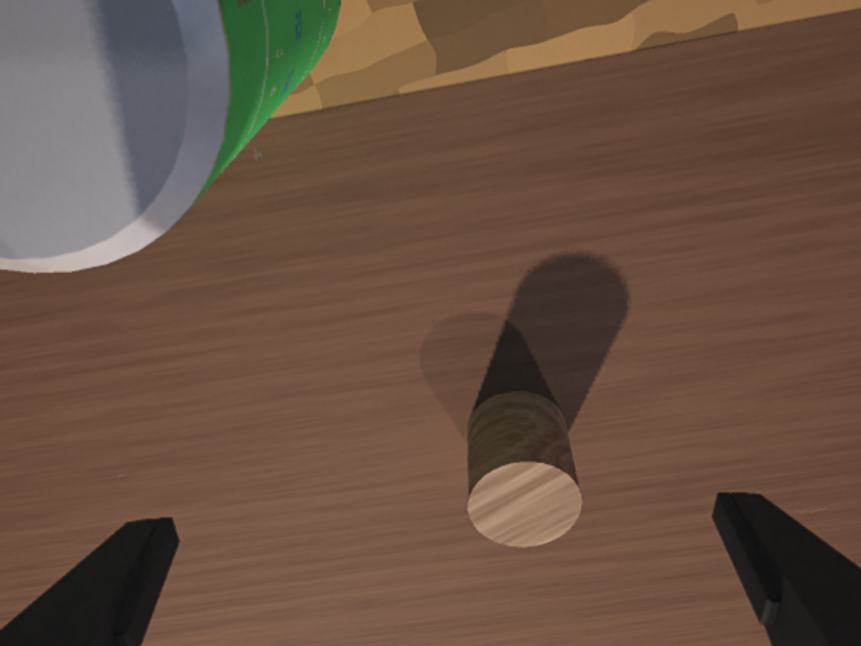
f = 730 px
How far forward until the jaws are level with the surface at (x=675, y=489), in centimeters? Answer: roughly 12.8 centimeters
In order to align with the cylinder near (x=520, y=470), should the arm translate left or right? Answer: right
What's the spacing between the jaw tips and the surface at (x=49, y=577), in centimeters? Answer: roughly 27.4 centimeters
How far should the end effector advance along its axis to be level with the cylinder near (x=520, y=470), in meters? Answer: roughly 0.092 meters
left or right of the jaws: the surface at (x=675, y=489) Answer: right
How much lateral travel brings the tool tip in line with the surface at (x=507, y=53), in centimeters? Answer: 2.1 centimeters to the right
